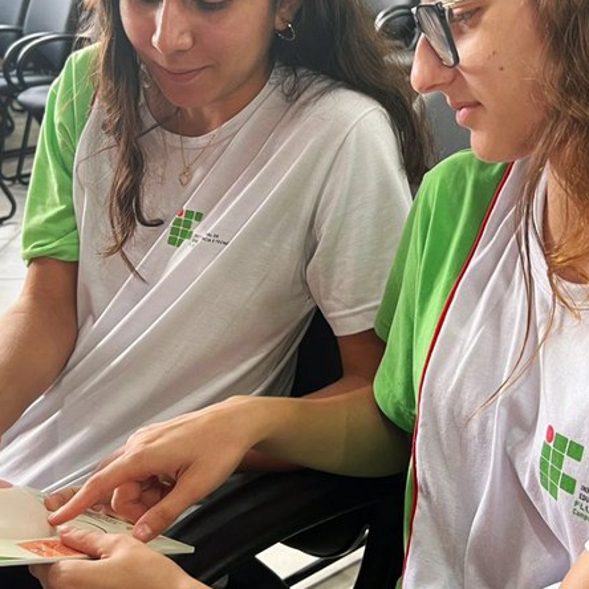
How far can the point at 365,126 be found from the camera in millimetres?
1168

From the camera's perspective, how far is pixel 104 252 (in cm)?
130

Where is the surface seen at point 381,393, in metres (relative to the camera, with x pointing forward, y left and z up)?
(1.02, -0.09, -0.10)

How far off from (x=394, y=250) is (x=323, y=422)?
0.24 m

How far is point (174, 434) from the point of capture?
97 cm

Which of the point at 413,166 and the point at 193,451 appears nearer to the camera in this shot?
the point at 193,451

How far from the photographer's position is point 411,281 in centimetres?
98

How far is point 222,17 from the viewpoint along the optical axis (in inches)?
45.7

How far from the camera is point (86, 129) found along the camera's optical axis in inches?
52.6

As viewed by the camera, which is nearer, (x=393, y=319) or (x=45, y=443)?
(x=393, y=319)

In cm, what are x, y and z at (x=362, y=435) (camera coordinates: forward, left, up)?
(103, -7, -15)

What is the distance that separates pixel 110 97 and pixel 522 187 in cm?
64

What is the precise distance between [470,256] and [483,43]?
23 centimetres

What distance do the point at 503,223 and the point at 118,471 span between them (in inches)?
17.0

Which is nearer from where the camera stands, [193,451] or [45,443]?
[193,451]

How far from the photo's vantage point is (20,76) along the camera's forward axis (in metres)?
4.70

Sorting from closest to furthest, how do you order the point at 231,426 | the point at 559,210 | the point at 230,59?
the point at 559,210, the point at 231,426, the point at 230,59

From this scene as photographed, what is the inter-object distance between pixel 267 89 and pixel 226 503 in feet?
1.83

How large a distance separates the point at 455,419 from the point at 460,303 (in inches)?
4.1

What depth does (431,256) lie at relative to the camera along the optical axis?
947 mm

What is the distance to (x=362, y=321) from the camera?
1133 millimetres

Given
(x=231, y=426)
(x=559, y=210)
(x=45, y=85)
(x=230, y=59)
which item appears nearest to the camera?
(x=559, y=210)

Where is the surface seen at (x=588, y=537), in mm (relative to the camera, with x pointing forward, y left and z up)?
(738, -223, -184)
